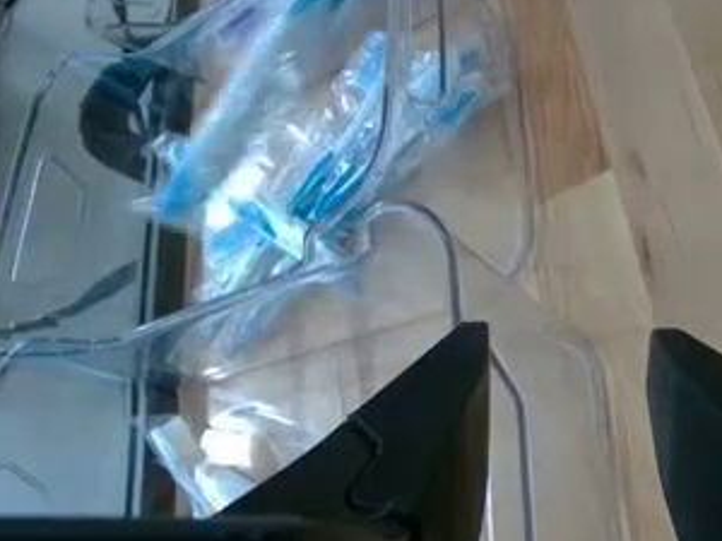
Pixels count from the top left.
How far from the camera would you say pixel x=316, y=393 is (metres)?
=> Its depth is about 0.386 m.
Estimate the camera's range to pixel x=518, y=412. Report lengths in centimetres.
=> Pixel x=518, y=412 sits about 30.1 cm away.
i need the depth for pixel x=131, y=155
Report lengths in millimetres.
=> 561 mm.
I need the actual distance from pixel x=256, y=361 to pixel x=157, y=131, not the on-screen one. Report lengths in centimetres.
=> My estimate is 21.2 cm.
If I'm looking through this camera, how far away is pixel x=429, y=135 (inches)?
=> The depth is 14.6 in.
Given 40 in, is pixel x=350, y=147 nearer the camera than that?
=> yep
